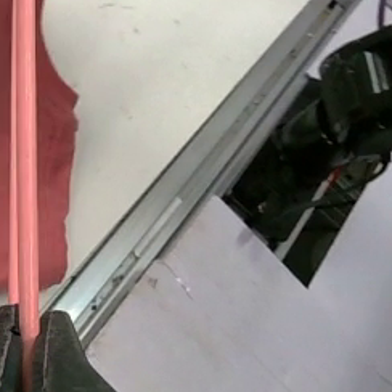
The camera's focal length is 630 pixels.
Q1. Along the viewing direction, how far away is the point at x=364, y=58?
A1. That's 53.8 cm.

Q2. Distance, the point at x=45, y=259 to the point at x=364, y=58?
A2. That's roughly 29.4 cm.

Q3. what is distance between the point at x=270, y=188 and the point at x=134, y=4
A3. Around 22.0 cm.

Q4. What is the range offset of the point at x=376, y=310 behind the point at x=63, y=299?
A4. Looks like 17.6 cm.

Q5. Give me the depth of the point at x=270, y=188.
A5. Its depth is about 61.8 cm.

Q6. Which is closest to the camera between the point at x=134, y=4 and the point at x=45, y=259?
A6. It looks like the point at x=45, y=259 is nearer.

